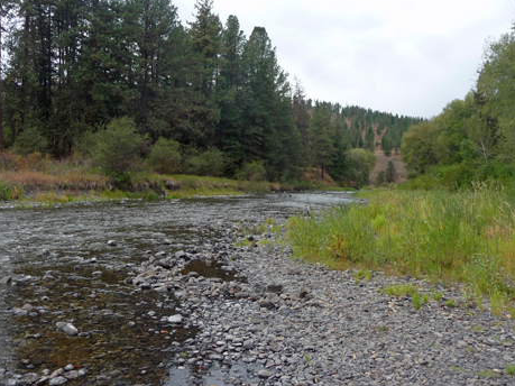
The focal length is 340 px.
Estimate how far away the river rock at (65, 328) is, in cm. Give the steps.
Edge pixels: (55, 324), (79, 332)
True size ≈ 36.6 cm
Size in the image = √((79 - 55)² + (332 - 324)²) = 25 px
Depth = focal length × true size / size in the image = 340 × 36.6 / 25 = 497.8 cm
